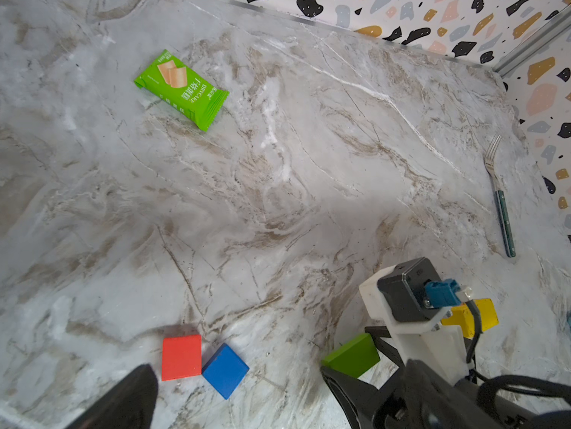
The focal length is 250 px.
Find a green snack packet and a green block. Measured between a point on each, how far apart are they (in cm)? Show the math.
Green snack packet: pixel (166, 78), depth ≈ 26.9 cm
Green block: pixel (355, 357), depth ≈ 26.5 cm
Offset across the image ≈ 33.8 cm
Depth offset = 26.9 - 26.5 = 0.4 cm
Straight-line distance = √(offset across the image² + depth offset²) = √(33.8² + 0.4²) = 33.8 cm
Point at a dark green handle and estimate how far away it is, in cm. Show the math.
Pixel: (498, 193)
Opposite edges: (498, 190), (511, 257)
Span in the image = √((511 - 498)² + (257 - 190)²) = 68 px
Actual span ≈ 11.6 cm
Depth = focal length · actual span / span in the image = 250 · 11.6 / 68 = 42.6 cm
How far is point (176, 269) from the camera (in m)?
0.24
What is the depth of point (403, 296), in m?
0.16
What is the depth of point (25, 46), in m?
0.24
